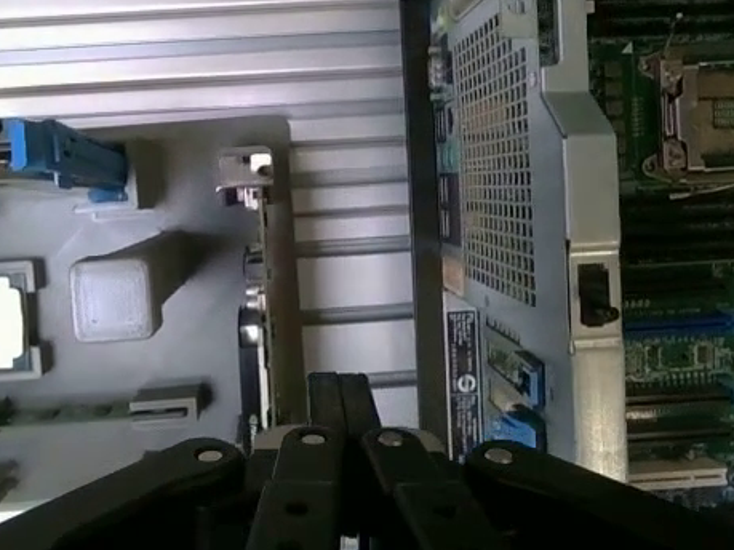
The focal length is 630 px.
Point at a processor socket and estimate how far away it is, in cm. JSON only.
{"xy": [728, 96], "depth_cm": 34.5}
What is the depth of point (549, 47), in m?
0.21
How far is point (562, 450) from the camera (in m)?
0.21
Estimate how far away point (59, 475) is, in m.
0.35
